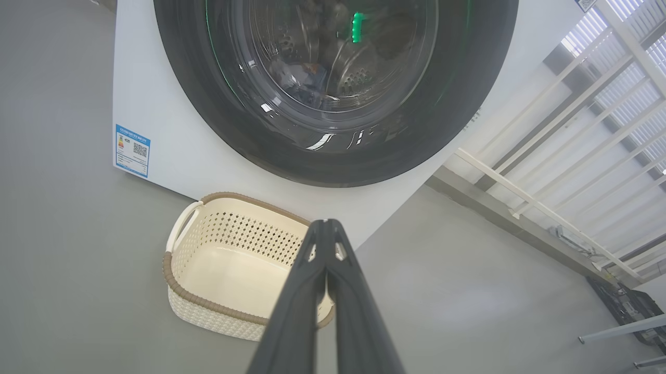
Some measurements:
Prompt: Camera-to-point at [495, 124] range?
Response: The estimated depth of the point at [495, 124] from the camera is 130.3 cm.

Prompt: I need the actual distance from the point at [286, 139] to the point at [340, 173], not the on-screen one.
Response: The point at [340, 173] lies at a distance from the point at [286, 139] of about 10.9 cm.

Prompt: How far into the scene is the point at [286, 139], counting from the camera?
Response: The camera is separated from the point at [286, 139] by 42.7 cm.

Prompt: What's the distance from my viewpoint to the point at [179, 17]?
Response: The point at [179, 17] lies at roughly 31.9 cm from the camera.

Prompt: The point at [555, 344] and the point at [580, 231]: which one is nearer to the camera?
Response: Looking at the point at [555, 344] and the point at [580, 231], the camera sits closer to the point at [555, 344].

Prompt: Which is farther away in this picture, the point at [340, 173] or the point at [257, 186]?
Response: Out of the point at [340, 173] and the point at [257, 186], the one further from the camera is the point at [257, 186].

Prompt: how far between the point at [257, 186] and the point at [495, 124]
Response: The straight-line distance between the point at [257, 186] and the point at [495, 124] is 131.8 cm.

